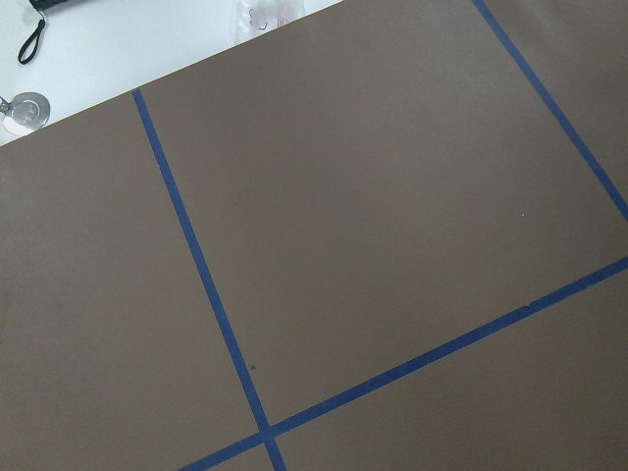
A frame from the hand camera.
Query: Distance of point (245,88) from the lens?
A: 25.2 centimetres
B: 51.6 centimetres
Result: B: 51.6 centimetres
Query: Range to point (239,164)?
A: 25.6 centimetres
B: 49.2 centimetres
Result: B: 49.2 centimetres
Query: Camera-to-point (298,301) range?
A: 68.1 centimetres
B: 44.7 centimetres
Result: B: 44.7 centimetres
